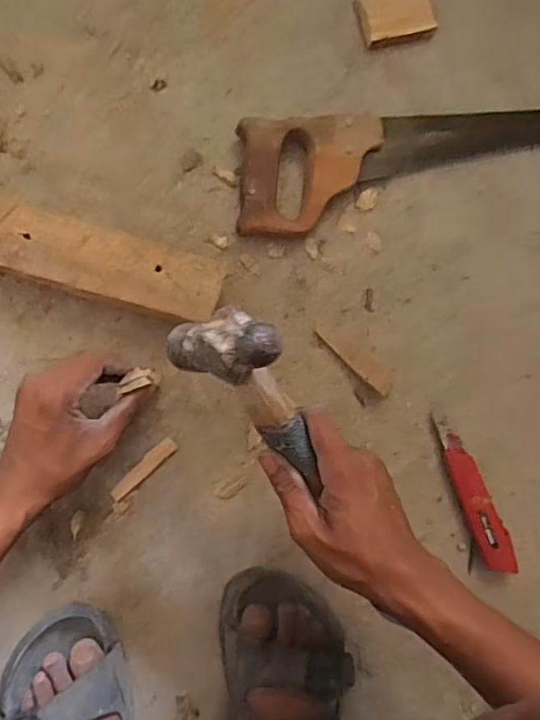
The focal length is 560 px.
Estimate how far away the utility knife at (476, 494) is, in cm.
56.1
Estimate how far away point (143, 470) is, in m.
0.512
